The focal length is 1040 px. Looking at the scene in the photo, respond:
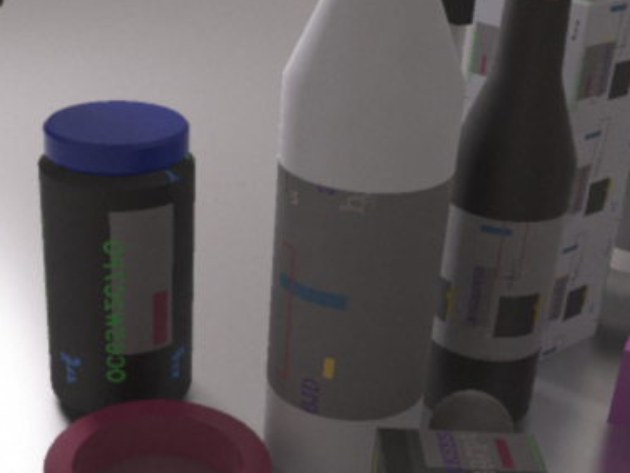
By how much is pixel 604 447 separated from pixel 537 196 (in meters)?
0.139

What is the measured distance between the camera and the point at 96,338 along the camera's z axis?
1.618ft

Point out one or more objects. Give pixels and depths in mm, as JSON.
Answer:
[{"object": "bottle", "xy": [365, 171], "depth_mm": 417}, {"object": "jar", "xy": [117, 253], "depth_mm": 475}]

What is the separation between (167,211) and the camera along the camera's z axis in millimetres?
479

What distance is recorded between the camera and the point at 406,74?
0.408 meters

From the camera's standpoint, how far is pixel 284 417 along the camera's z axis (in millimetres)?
480

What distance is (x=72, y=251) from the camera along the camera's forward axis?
0.478 metres

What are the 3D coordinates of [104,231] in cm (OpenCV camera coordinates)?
(-9.6, -0.2, 47.0)

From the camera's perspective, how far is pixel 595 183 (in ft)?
1.891

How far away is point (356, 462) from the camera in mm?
476

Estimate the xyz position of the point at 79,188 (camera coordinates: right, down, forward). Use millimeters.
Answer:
(-106, -22, 463)

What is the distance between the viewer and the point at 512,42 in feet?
1.571

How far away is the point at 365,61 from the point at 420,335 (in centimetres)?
12.8
